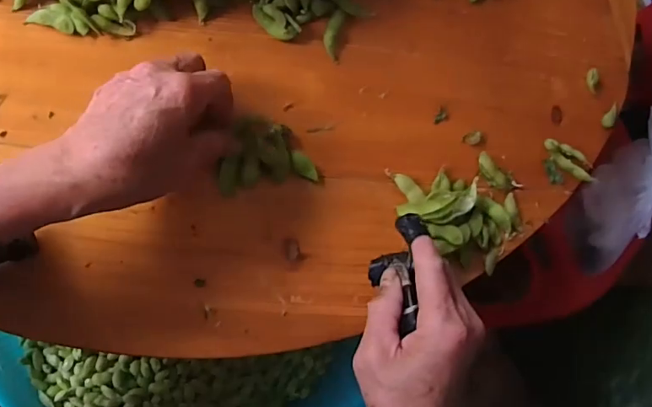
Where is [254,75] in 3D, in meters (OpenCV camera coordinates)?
(-0.052, -0.095, 0.375)

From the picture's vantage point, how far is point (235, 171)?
35.5cm

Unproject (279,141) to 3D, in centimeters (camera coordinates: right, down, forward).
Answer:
(-3.3, -4.3, 36.0)

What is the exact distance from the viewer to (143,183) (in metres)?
0.266

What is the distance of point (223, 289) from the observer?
0.344 meters

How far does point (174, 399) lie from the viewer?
413 mm

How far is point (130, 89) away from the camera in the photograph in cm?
27.0

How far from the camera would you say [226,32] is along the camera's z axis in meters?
0.374

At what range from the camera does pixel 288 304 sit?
0.355 m

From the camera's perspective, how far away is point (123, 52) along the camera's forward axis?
0.350 meters

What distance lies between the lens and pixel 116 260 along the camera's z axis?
32.7 centimetres

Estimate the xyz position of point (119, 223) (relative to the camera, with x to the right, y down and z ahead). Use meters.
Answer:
(-0.138, 0.016, 0.330)
